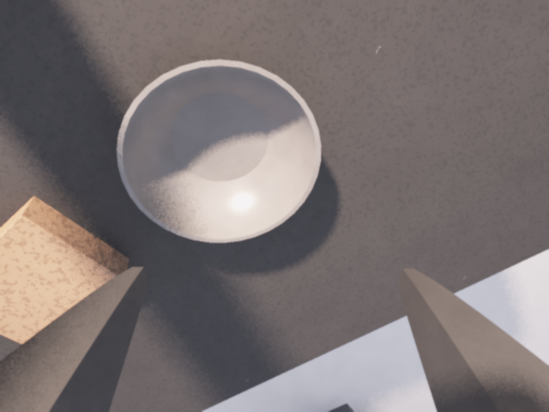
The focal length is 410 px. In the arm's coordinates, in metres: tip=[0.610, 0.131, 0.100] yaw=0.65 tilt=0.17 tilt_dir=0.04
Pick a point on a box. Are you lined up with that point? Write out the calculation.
Box: pixel (48, 268)
Spot straight below the gripper: (243, 129)
Error right in the picture ≈ -0.143 m
Error up in the picture ≈ -0.089 m
Picture right, in the arm's axes = (cos(yaw), sin(yaw)) = (cos(0.65), sin(0.65)) = (0.796, 0.605)
Picture up, in the arm's axes = (-sin(yaw), cos(yaw)) = (-0.605, 0.796)
Move = error right * picture right + error up * picture up = -0.143 * (0.796, 0.605) + (-0.089) * (-0.605, 0.796) = (-0.060, -0.157) m
Goal = tip + move = (0.610, 0.131) + (-0.060, -0.157) = (0.550, -0.026) m
Length of the move = sqrt((-0.060)^2 + (-0.157)^2) = 0.168 m
Lined up (within 0.02 m)? 0.168 >= 0.02, so no
